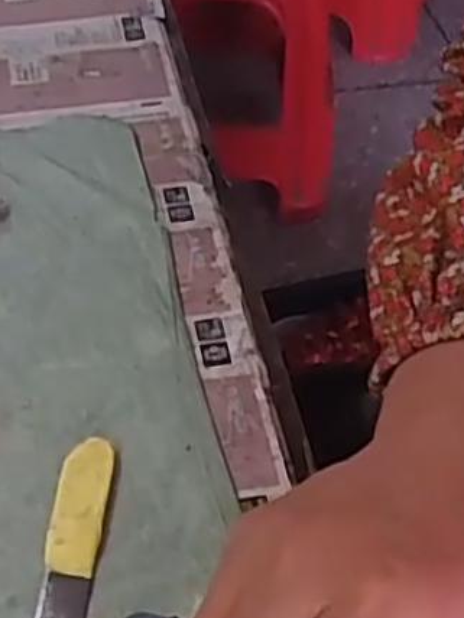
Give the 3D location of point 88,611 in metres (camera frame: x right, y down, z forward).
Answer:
(-0.052, 0.111, 0.332)

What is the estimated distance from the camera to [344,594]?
208mm

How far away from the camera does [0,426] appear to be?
0.385 metres

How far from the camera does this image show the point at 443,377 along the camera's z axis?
285 mm

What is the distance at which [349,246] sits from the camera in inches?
61.35

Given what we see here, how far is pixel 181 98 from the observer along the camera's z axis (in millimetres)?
550

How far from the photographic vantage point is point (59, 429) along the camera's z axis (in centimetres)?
38.6

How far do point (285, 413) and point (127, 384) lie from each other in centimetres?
7.1

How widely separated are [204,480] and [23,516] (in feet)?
0.239

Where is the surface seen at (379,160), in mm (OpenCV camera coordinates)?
(270, -271, 1709)

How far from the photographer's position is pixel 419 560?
0.212 m

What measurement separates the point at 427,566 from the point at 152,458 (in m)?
0.184

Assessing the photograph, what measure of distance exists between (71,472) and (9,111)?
25.6 centimetres

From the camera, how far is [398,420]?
0.916ft

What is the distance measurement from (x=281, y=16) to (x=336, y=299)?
1.340 feet

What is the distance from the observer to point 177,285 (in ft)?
1.458

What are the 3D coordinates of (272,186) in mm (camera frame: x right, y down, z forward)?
(67, -204, 1558)

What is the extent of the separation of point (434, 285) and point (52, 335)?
18.3cm
